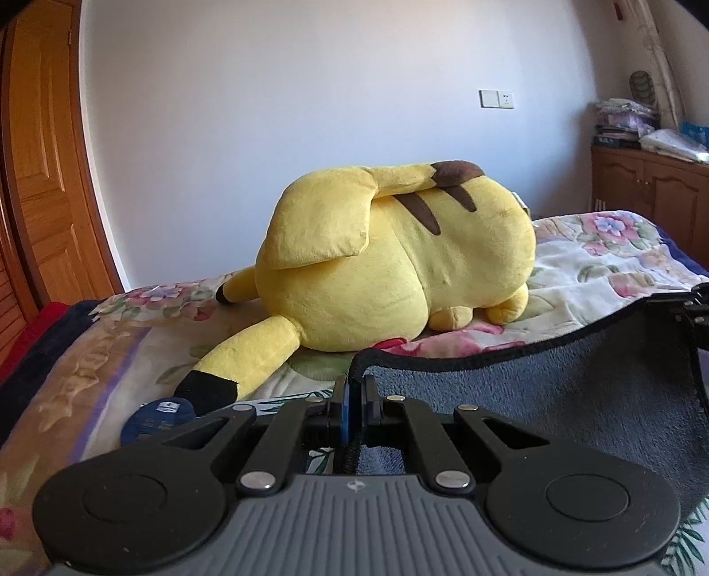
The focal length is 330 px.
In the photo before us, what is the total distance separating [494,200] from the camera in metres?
0.39

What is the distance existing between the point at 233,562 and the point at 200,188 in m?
1.51

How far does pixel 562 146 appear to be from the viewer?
126.5 centimetres

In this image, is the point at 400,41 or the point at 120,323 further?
the point at 400,41

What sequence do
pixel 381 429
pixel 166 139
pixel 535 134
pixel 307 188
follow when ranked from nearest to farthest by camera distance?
pixel 381 429 < pixel 307 188 < pixel 166 139 < pixel 535 134

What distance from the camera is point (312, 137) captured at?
4.022 ft

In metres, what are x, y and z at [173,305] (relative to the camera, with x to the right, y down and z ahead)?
(-0.359, -0.002, 0.569)

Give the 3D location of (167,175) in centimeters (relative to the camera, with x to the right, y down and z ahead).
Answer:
(-85.4, -58.7, 121.6)

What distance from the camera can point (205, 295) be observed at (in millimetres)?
605

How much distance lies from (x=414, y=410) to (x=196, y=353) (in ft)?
1.39

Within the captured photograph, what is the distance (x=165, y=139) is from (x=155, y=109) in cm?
16.1

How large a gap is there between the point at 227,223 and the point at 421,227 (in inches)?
47.13

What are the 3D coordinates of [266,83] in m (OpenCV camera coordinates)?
(-0.378, -0.920, 1.096)

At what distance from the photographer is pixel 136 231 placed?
1.31 m

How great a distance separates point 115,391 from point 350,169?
423 mm

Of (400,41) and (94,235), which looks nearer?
(400,41)

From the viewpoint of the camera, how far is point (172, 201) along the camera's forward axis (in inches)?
50.20

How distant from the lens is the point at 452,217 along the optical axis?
0.39 meters

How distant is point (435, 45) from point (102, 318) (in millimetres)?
1522

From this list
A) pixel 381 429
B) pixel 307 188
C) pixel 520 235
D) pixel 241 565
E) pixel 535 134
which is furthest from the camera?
pixel 535 134

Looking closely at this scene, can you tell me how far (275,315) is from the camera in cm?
37.2

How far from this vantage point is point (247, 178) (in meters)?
1.28
